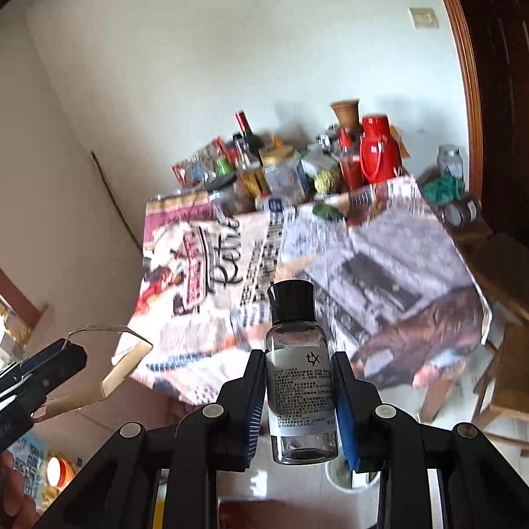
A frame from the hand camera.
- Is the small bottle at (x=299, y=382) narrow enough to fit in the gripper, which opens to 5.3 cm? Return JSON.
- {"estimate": true}
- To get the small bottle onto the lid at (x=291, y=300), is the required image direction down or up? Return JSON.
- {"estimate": "up"}
